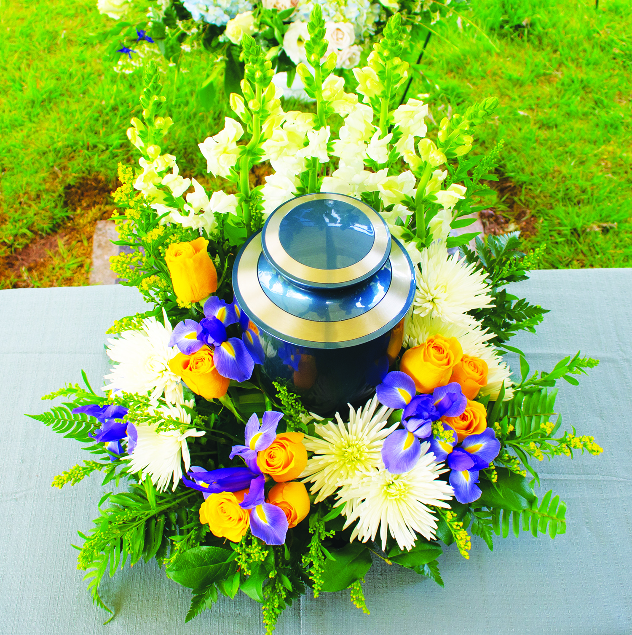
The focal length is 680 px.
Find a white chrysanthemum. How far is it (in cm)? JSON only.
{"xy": [398, 502], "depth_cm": 68.9}
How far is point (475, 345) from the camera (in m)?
0.78
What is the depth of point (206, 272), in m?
0.73
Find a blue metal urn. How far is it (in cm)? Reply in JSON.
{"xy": [326, 298], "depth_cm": 64.5}
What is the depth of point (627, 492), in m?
0.83
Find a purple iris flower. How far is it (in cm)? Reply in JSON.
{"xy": [415, 418], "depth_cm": 68.9}
